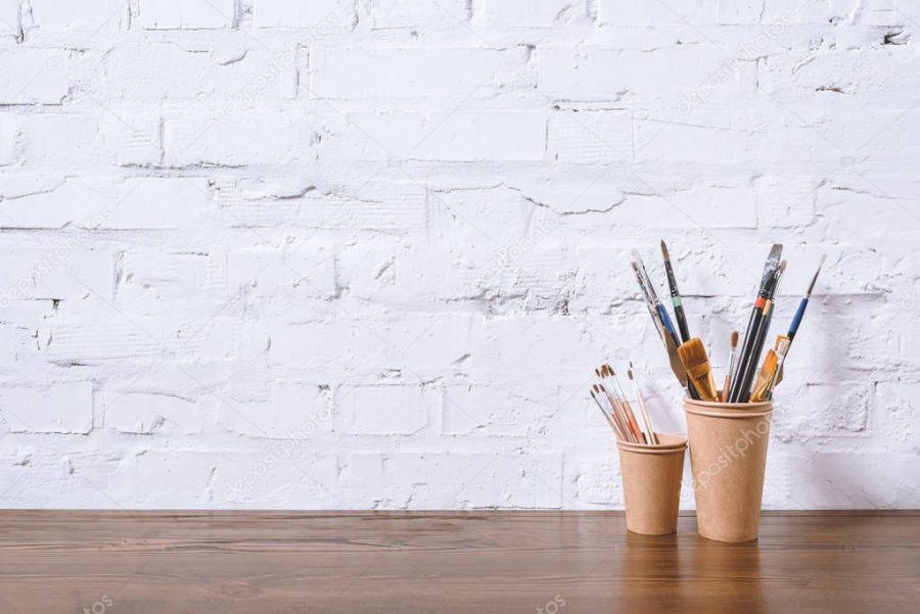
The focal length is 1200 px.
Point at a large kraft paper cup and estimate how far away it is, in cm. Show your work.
Position in the image: (728, 466)
Edge pixels: (727, 403), (729, 540)
Size in pixels = √((729 − 727)² + (540 − 403)²) = 137 px
True size ≈ 13.6 cm
Distance from the camera = focal length × true size ÷ size in pixels = 1200 × 13.6 ÷ 137 = 119.1 cm
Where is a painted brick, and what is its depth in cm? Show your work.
Position in the image: (407, 72)
Edge pixels: (311, 74), (521, 67)
Size in pixels = √((521 − 311)² + (74 − 67)²) = 210 px
True size ≈ 22.8 cm
Distance from the camera = focal length × true size ÷ size in pixels = 1200 × 22.8 ÷ 210 = 130.3 cm
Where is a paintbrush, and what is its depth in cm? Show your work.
Position in the image: (676, 309)
Edge pixels: (661, 239), (696, 398)
Size in pixels = √((696 − 661)² + (398 − 239)²) = 163 px
True size ≈ 16.7 cm
Distance from the camera = focal length × true size ÷ size in pixels = 1200 × 16.7 ÷ 163 = 122.9 cm
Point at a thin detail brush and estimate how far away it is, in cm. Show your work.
Position in the image: (642, 408)
Edge pixels: (630, 363), (655, 444)
Size in pixels = √((655 − 630)² + (444 − 363)²) = 85 px
True size ≈ 8.8 cm
Distance from the camera = focal length × true size ÷ size in pixels = 1200 × 8.8 ÷ 85 = 124.2 cm
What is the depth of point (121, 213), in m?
1.305
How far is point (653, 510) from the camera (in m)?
1.208
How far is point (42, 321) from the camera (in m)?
1.309
